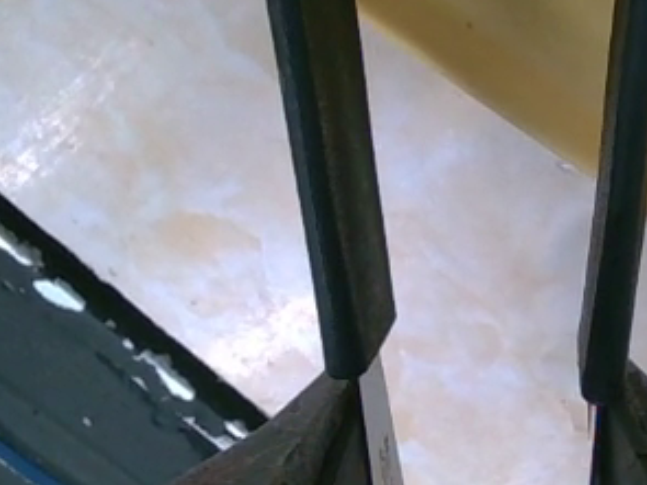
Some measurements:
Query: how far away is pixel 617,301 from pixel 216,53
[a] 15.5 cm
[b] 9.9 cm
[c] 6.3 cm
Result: b
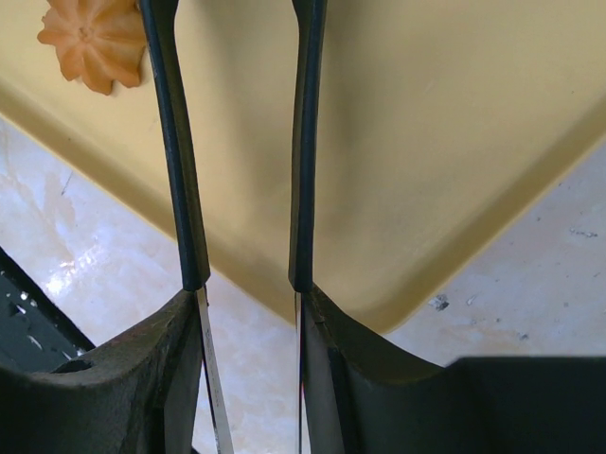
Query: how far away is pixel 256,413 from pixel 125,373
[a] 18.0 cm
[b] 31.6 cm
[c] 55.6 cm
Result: a
